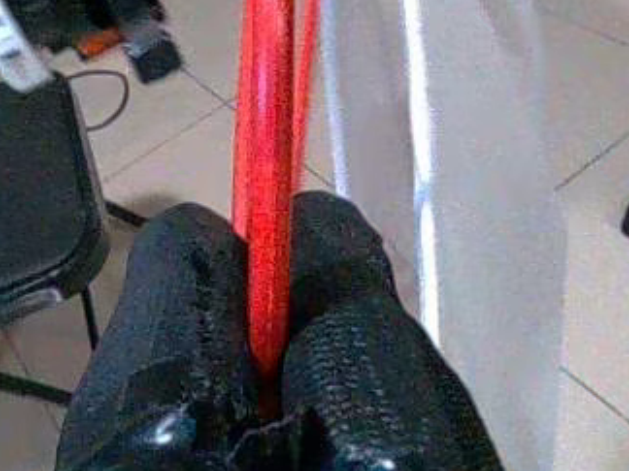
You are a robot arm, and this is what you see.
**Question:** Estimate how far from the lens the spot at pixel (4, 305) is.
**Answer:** Close to 78.4 cm.

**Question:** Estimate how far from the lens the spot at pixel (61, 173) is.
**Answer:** Close to 86.1 cm.

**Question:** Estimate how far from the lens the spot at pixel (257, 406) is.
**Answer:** Close to 6.7 cm.

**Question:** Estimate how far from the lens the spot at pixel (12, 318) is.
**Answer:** Close to 79.4 cm.

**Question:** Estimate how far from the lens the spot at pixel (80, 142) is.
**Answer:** Close to 89.6 cm.

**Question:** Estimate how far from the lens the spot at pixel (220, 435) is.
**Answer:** Close to 6.2 cm.

